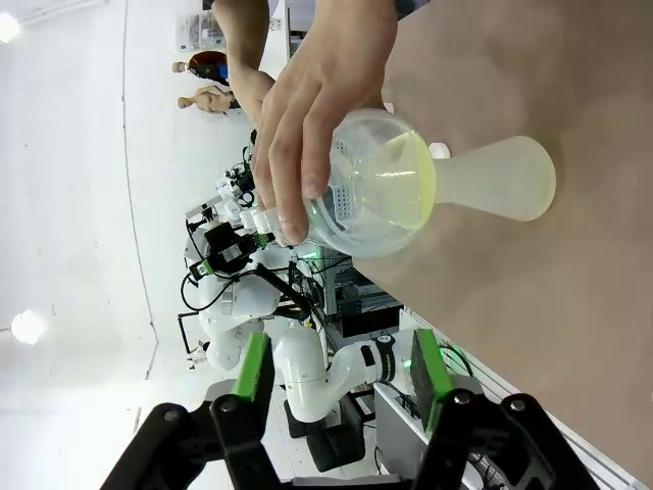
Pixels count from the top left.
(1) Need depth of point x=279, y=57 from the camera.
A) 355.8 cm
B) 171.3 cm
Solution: B)
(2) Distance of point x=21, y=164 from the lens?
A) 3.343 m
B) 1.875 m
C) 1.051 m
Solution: A)
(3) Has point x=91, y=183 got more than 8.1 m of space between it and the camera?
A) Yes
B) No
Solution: B)
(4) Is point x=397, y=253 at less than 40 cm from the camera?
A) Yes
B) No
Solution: B)
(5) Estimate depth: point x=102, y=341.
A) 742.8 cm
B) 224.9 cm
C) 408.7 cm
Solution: C)
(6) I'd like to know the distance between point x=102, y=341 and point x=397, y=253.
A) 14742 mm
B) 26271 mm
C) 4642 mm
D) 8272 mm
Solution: C)
